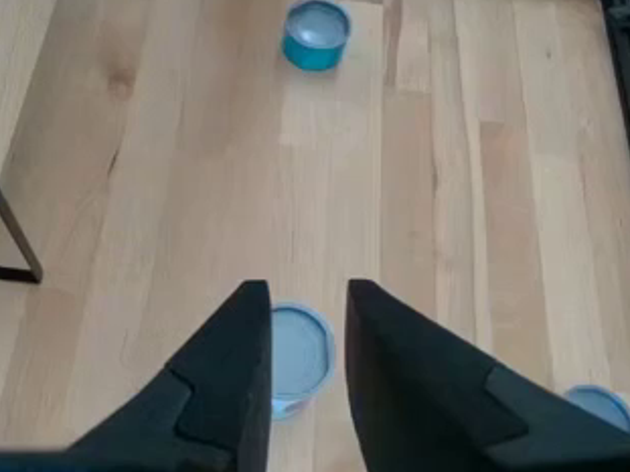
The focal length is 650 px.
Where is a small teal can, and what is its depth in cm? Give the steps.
Pixel: (315, 33)
Edges: (304, 67), (326, 0)
Size in pixels = sqrt((326 - 304)^2 + (67 - 0)^2) = 71 px
Actual size: about 7.2 cm
Depth = focal length * actual size / size in pixels = 650 * 7.2 / 71 = 65.9 cm
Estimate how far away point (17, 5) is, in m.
0.465
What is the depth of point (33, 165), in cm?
57.5
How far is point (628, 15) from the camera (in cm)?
66.9
